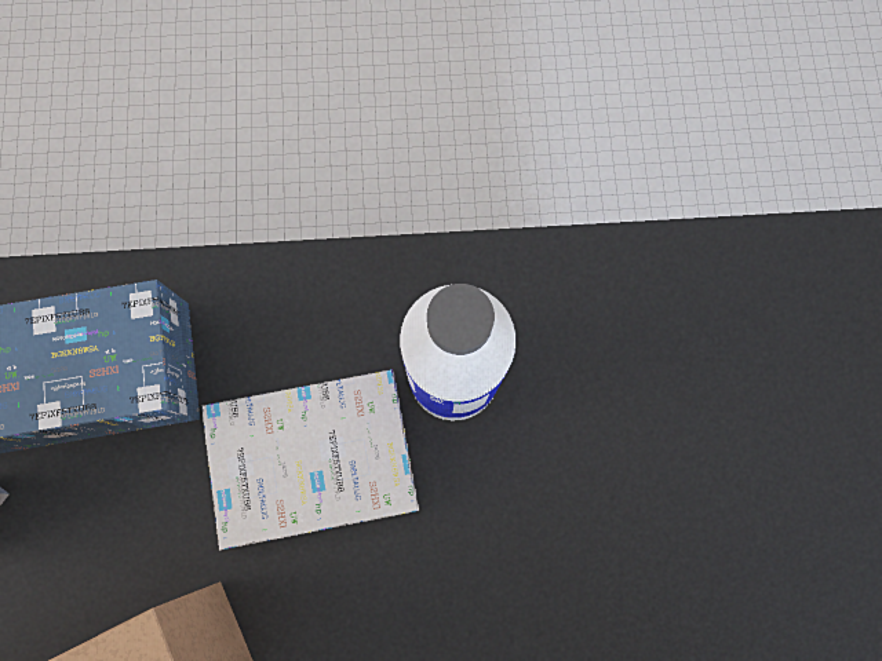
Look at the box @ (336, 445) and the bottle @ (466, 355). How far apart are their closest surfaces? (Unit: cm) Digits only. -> 0.9
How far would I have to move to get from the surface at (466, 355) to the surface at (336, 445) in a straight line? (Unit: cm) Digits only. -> 14.8
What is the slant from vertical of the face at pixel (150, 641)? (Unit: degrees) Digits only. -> 90
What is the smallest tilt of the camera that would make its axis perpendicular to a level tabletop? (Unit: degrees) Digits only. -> 13
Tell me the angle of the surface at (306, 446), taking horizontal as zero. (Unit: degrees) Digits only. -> 0
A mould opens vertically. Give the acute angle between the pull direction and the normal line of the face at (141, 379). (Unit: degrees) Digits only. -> 0
